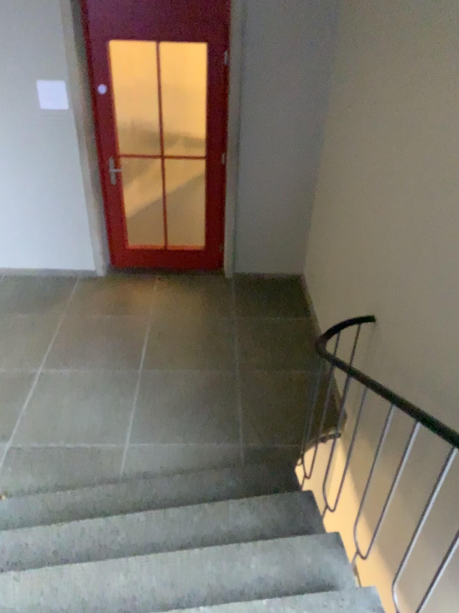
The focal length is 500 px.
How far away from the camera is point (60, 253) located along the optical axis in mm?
4648

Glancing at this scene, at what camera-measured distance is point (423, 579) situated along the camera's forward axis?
6.07 feet

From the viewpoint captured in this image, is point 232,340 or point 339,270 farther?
point 232,340

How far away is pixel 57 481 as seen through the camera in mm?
2838

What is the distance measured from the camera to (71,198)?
4.34 meters

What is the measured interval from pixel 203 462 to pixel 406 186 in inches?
75.9

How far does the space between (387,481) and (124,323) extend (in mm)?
2499

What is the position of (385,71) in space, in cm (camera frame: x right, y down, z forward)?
(82, -120, 263)

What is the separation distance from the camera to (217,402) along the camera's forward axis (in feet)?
11.5

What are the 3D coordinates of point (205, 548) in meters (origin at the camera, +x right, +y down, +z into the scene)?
(-0.10, 1.09, 2.19)

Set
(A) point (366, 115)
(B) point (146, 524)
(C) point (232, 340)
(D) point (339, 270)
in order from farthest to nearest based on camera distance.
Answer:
1. (C) point (232, 340)
2. (D) point (339, 270)
3. (A) point (366, 115)
4. (B) point (146, 524)

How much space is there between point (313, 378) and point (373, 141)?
1384 mm

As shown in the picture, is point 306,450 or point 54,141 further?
point 54,141

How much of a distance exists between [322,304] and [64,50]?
9.04 feet

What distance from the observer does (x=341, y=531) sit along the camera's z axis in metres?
2.34

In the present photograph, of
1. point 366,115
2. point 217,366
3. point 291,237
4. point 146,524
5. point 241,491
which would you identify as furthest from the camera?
point 291,237

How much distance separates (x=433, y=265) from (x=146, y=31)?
2.95 meters

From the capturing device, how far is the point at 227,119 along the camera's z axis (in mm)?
4035

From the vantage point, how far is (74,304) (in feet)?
14.5

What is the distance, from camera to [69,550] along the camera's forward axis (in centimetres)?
227

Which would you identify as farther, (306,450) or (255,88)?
(255,88)

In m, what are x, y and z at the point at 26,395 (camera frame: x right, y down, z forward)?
(-1.40, 0.66, 3.47)

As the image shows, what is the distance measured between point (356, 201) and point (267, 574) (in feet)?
7.09
